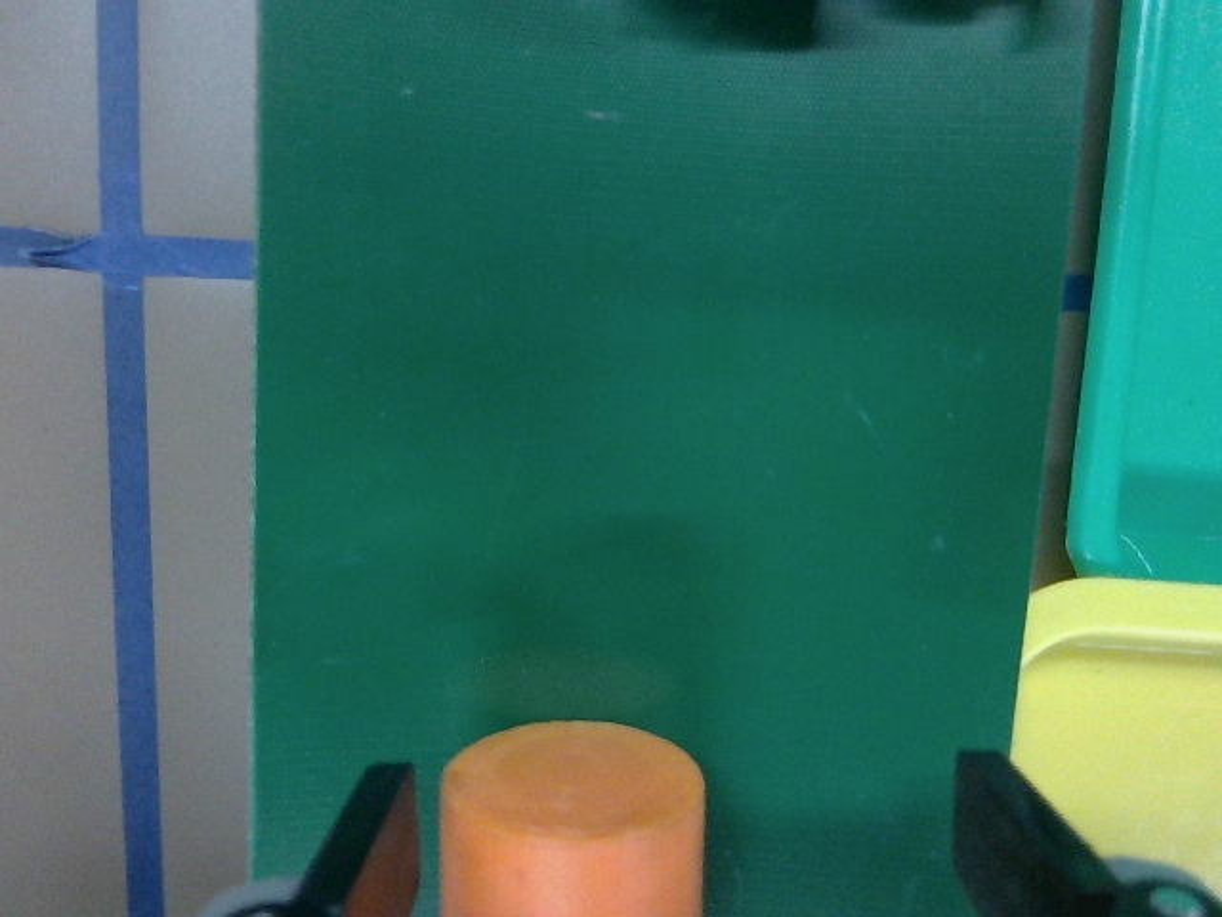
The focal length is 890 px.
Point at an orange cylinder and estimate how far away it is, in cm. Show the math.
Pixel: (569, 820)
Endpoints: (442, 819), (703, 819)
Size in pixels = 703 - 442 = 261 px
Real size: about 4.4 cm
Distance from the camera = focal length * real size / size in pixels = 890 * 4.4 / 261 = 15.0 cm
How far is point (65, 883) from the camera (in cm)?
24.4
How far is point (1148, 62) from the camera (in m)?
0.21
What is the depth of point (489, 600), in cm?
16.7
